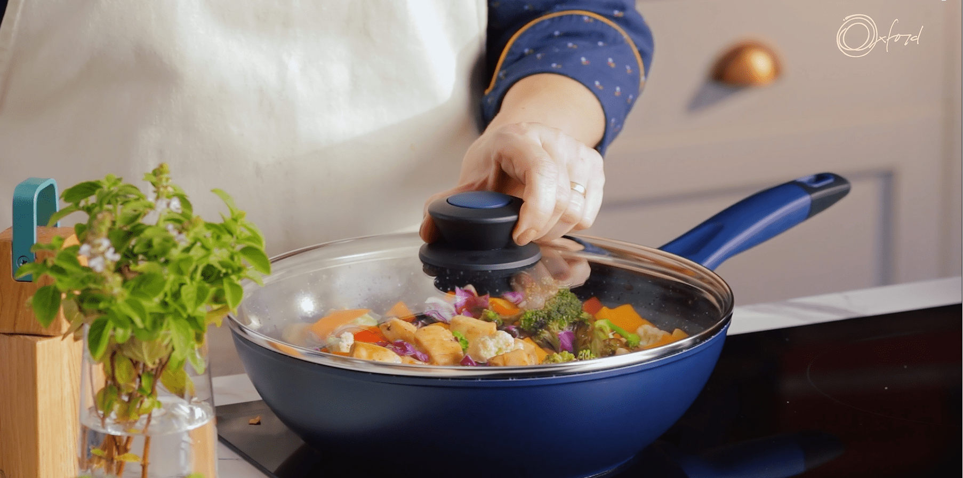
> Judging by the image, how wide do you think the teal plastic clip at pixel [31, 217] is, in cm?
Close to 2.3 centimetres.
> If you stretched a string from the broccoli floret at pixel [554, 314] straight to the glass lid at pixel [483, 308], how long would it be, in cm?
Around 4.1 centimetres.
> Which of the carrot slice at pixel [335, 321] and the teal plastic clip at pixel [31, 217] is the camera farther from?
the carrot slice
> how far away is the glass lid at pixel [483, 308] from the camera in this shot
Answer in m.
Close to 0.728 metres.
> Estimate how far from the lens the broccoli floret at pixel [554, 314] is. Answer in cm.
I'd estimate 72.4 centimetres.
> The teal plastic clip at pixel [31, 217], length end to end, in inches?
Looks like 2.0 inches.
